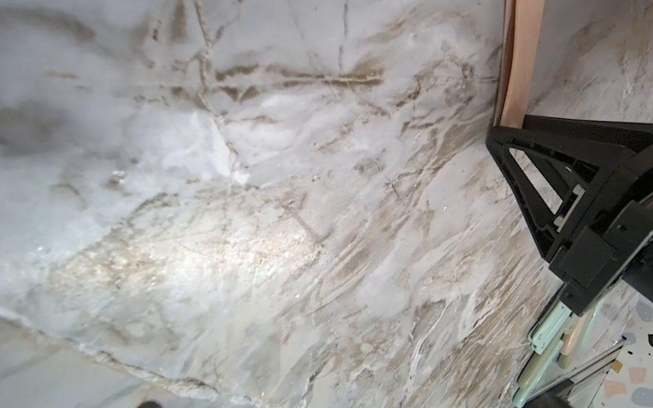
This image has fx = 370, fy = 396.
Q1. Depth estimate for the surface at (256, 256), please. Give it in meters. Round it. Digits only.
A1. 0.18

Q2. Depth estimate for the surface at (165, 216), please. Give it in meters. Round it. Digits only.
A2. 0.15

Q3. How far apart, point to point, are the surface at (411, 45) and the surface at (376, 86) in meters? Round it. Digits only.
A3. 0.03

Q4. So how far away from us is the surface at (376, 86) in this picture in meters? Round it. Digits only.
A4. 0.18

